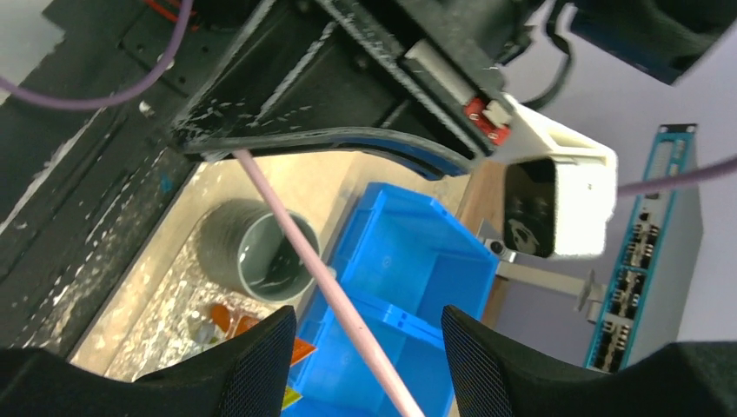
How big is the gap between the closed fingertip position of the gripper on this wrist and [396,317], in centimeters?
31.1

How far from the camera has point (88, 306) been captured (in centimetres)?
33.4

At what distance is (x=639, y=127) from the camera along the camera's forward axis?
66.3 centimetres

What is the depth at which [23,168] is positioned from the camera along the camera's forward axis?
0.953 feet

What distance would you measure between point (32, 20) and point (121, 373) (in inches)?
12.13

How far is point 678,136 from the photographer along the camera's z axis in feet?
1.68

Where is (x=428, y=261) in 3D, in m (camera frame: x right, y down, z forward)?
(0.092, 0.082, 0.649)

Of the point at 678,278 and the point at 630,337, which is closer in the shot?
the point at 630,337

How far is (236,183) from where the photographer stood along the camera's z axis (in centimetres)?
41.5

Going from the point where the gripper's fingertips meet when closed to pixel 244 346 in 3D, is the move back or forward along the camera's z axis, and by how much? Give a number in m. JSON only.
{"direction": "back", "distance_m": 0.055}

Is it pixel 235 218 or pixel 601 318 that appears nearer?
pixel 235 218

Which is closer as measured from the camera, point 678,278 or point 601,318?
point 601,318

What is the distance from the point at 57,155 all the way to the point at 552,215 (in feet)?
1.21

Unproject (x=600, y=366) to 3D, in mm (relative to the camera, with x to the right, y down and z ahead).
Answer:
(264, 178, 436)

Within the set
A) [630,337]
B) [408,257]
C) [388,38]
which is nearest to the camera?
[388,38]

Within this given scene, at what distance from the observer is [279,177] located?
1.476 feet

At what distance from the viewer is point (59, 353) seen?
32.3 centimetres

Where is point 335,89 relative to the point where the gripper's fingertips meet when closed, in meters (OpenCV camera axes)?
(-0.013, -0.085, 0.003)

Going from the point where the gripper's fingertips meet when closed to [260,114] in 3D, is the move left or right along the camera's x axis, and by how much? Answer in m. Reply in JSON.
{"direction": "left", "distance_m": 0.043}

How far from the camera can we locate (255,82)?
5.78 inches

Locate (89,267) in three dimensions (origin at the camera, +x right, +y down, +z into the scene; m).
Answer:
(-0.254, 0.048, 0.331)

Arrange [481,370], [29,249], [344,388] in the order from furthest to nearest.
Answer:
[344,388] → [29,249] → [481,370]

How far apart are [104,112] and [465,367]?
36.5 cm

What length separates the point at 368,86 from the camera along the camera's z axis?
151 mm

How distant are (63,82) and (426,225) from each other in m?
0.43

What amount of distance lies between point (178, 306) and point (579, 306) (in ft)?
1.70

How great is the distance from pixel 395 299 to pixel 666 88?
21.05 inches
